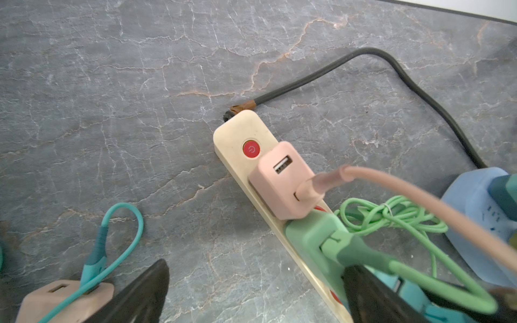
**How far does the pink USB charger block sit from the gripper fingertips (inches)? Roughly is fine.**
2 in

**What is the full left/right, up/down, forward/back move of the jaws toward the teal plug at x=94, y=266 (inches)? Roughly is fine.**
left 4 in / down 1 in / forward 1 in

